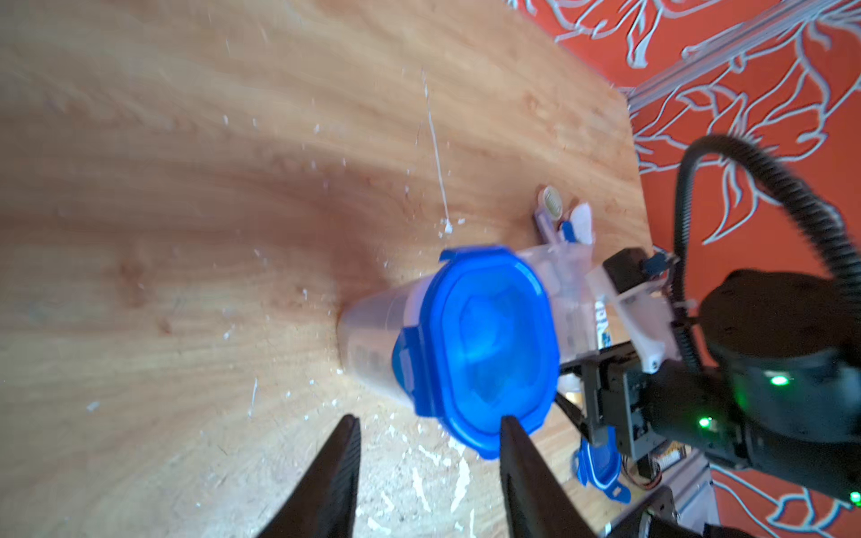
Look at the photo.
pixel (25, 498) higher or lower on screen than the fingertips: lower
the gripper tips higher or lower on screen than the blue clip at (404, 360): lower
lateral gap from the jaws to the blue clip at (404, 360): left 0.013 m
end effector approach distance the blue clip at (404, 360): 0.037 m
